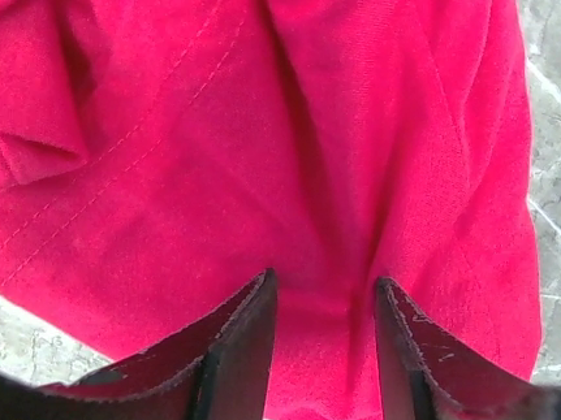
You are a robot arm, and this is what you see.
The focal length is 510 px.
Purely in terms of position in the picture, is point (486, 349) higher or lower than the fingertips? lower
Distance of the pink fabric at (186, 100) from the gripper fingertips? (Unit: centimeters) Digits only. 6.4
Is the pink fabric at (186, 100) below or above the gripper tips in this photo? above
